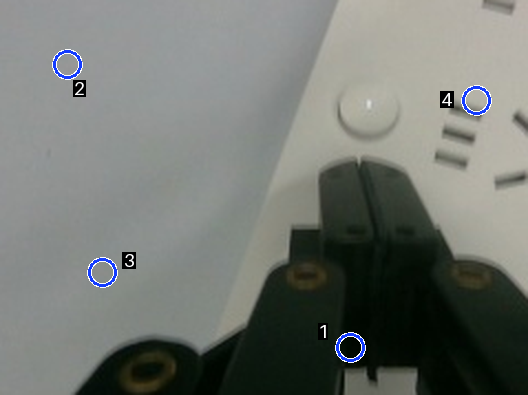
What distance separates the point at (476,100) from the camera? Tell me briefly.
Roughly 4.6 in from the viewpoint.
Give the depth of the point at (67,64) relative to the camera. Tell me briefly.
7.2 in.
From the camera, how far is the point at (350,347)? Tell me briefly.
Maybe 3.2 in.
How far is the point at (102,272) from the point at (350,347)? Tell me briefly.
~4.0 in
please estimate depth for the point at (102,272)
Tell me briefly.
Close to 6.2 in.
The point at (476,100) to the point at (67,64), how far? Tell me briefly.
Around 5.5 in.
